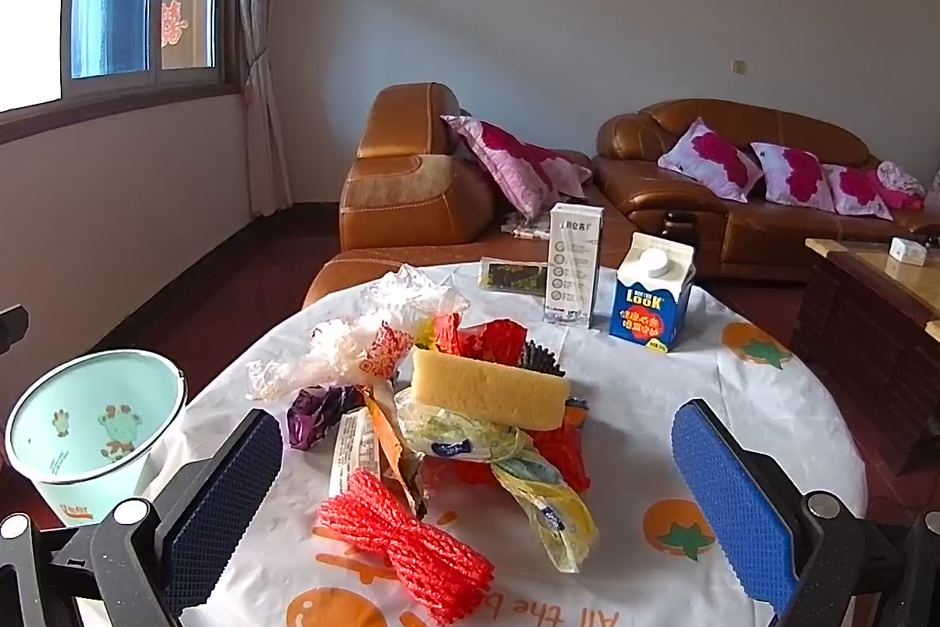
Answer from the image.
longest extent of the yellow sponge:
4 in
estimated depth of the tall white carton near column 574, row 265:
20 in
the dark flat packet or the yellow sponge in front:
The yellow sponge
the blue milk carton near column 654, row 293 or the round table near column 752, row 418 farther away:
The blue milk carton
